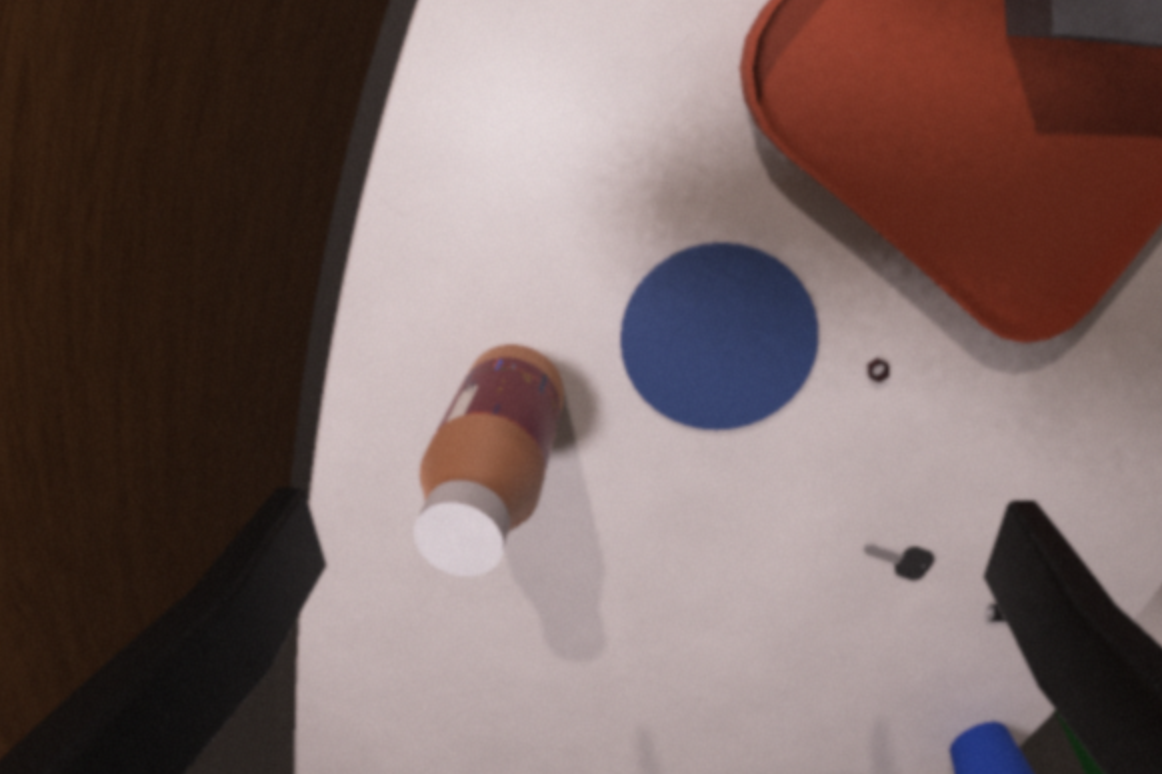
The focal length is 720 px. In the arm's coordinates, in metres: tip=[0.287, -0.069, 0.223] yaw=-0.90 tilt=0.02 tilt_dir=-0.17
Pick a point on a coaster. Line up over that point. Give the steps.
Coaster: at (719, 337)
Going straight down, the gripper lands at: (653, 220)
Gap right in the picture: about 0.029 m
Gap up in the picture: about -0.050 m
Picture right, in the arm's axes = (cos(yaw), sin(yaw)) = (cos(-0.90), sin(-0.90)) = (0.622, -0.783)
Picture up, in the arm's axes = (-sin(yaw), cos(yaw)) = (0.783, 0.622)
Move = gap right * picture right + gap up * picture up = 0.029 * (0.622, -0.783) + (-0.050) * (0.783, 0.622) = (-0.021, -0.054) m
Goal = tip + move = (0.287, -0.069) + (-0.021, -0.054) = (0.266, -0.123) m
Distance to move = sqrt((-0.021)^2 + (-0.054)^2) = 0.058 m
Lined up to begin with (within 0.02 m)? 0.058 >= 0.02, so no
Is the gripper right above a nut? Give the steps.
Nut: at (883, 375)
Going straight down, the gripper lands at: (653, 220)
Gap right in the picture: about 0.107 m
Gap up in the picture: about -0.067 m
Picture right, in the arm's axes = (cos(yaw), sin(yaw)) = (cos(-0.90), sin(-0.90)) = (0.622, -0.783)
Picture up, in the arm's axes = (-sin(yaw), cos(yaw)) = (0.783, 0.622)
Move = gap right * picture right + gap up * picture up = 0.107 * (0.622, -0.783) + (-0.067) * (0.783, 0.622) = (0.014, -0.125) m
Goal = tip + move = (0.287, -0.069) + (0.014, -0.125) = (0.301, -0.194) m
Distance to move = sqrt(0.014^2 + (-0.125)^2) = 0.126 m
Lined up (within 0.02 m)? 0.126 >= 0.02, so no
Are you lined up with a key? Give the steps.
Key: at (905, 561)
Going straight down, the gripper lands at: (653, 220)
Gap right in the picture: about 0.139 m
Gap up in the picture: about -0.175 m
Picture right, in the arm's axes = (cos(yaw), sin(yaw)) = (cos(-0.90), sin(-0.90)) = (0.622, -0.783)
Picture up, in the arm's axes = (-sin(yaw), cos(yaw)) = (0.783, 0.622)
Move = gap right * picture right + gap up * picture up = 0.139 * (0.622, -0.783) + (-0.175) * (0.783, 0.622) = (-0.051, -0.218) m
Goal = tip + move = (0.287, -0.069) + (-0.051, -0.218) = (0.236, -0.287) m
Distance to move = sqrt((-0.051)^2 + (-0.218)^2) = 0.224 m
Lined up (within 0.02 m)? 0.224 >= 0.02, so no
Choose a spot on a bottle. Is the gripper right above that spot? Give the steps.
Bottle: at (489, 459)
Going straight down, the gripper lands at: (653, 220)
Gap right in the picture: about -0.054 m
Gap up in the picture: about -0.062 m
Picture right, in the arm's axes = (cos(yaw), sin(yaw)) = (cos(-0.90), sin(-0.90)) = (0.622, -0.783)
Picture up, in the arm's axes = (-sin(yaw), cos(yaw)) = (0.783, 0.622)
Move = gap right * picture right + gap up * picture up = -0.054 * (0.622, -0.783) + (-0.062) * (0.783, 0.622) = (-0.082, 0.004) m
Goal = tip + move = (0.287, -0.069) + (-0.082, 0.004) = (0.205, -0.065) m
Distance to move = sqrt((-0.082)^2 + 0.004^2) = 0.082 m
Lined up (within 0.02 m)? 0.082 >= 0.02, so no
